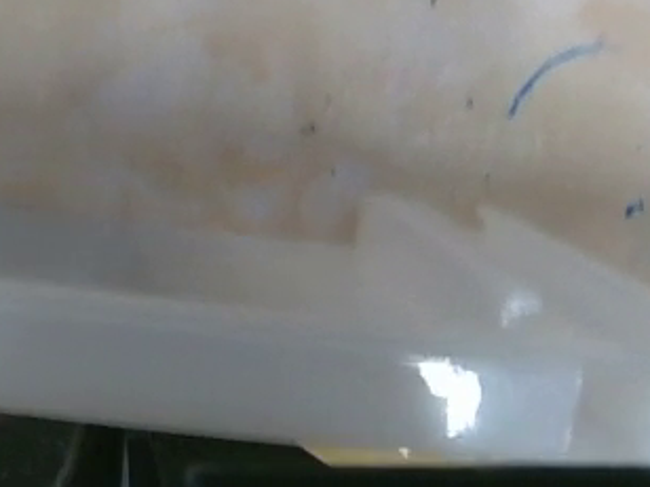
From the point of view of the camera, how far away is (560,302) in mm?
160

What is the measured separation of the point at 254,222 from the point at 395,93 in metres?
0.031

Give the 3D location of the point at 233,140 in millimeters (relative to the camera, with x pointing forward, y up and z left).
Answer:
(149, 17, 15)

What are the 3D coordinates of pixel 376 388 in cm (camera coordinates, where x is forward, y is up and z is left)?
(8.8, -1.3, -0.4)

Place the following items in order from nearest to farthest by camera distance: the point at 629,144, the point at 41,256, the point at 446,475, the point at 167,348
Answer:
the point at 446,475 < the point at 167,348 < the point at 41,256 < the point at 629,144

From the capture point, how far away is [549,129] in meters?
0.159

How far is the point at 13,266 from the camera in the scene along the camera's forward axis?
0.138m

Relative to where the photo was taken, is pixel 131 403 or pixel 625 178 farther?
pixel 625 178

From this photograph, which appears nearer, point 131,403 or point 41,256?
point 131,403

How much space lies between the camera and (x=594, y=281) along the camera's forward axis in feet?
0.539

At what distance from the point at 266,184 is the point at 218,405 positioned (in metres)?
0.072

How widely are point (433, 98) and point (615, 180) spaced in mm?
34

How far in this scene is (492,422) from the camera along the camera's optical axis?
91mm

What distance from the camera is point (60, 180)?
0.146 m

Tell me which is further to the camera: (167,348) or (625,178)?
(625,178)

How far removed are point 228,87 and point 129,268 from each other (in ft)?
0.110

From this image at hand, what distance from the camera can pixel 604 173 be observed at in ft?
0.533

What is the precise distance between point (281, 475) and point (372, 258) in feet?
0.401

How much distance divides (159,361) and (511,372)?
0.108 feet

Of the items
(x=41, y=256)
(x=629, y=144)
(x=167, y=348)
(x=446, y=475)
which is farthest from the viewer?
(x=629, y=144)

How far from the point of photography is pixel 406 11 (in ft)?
0.491

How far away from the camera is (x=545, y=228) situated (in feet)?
0.534

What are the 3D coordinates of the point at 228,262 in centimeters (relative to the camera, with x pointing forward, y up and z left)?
(15.1, -0.3, 1.6)
